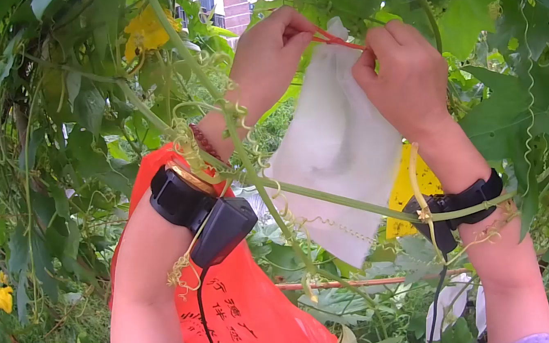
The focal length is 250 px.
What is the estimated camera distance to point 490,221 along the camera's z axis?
16.2cm

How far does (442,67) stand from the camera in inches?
6.45

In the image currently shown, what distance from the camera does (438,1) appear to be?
22.5 cm

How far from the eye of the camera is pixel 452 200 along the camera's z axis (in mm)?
192

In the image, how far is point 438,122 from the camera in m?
0.176

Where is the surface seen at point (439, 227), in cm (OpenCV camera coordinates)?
(15.3, 5.3, 19.6)

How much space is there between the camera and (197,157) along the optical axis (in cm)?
15.5

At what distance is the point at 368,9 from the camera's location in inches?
9.26

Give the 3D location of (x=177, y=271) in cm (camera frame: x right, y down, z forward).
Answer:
(-9.0, 8.4, 19.9)

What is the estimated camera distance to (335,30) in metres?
0.220

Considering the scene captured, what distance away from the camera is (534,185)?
0.132 meters
